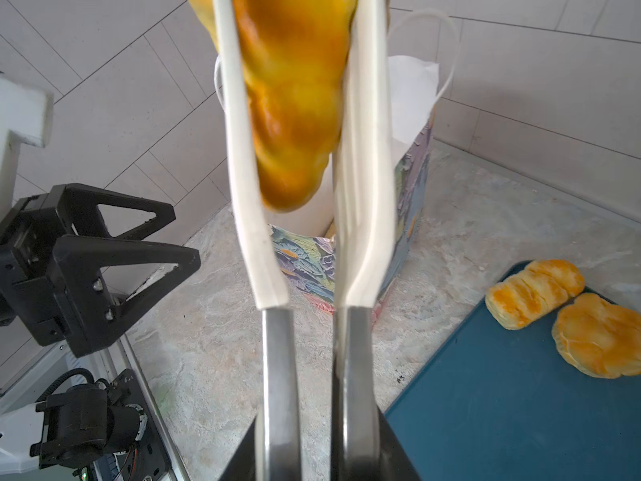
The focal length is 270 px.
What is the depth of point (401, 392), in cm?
37.5
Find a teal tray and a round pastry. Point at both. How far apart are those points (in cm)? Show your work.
Teal tray: pixel (499, 413), depth ~ 33.9 cm
Round pastry: pixel (608, 341), depth ~ 30.3 cm
Gap across the image ~ 13.7 cm
Depth gap = 33.9 - 30.3 = 3.6 cm
Total distance = sqrt(gap across the image**2 + depth gap**2) = sqrt(13.7**2 + 3.6**2) = 14.2 cm
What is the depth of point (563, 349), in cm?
33.3
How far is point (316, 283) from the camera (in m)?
0.33
